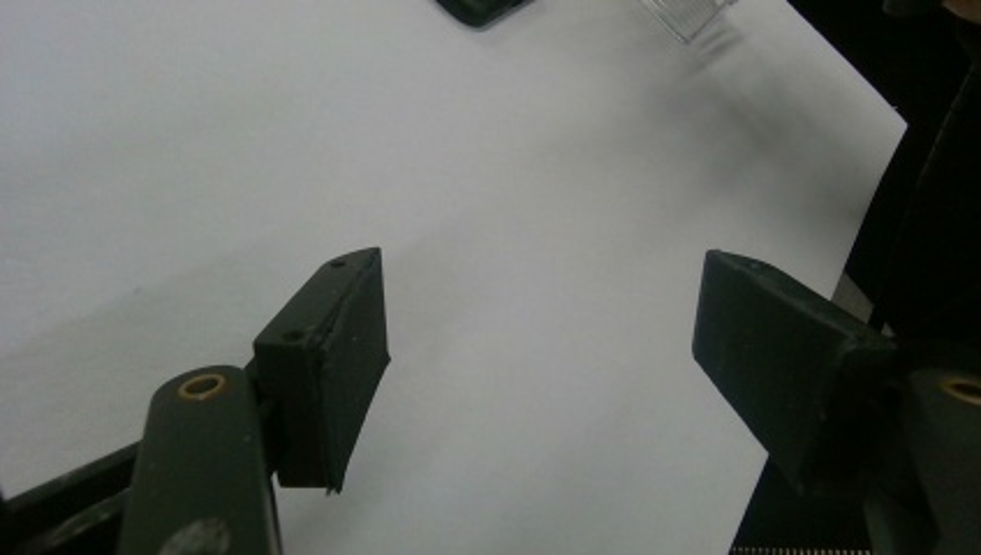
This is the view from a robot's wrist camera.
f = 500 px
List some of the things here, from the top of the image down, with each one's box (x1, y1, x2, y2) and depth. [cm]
- dark green object: [255, 250, 389, 490], 8.4 cm
- dark green object: [694, 252, 895, 493], 9.6 cm

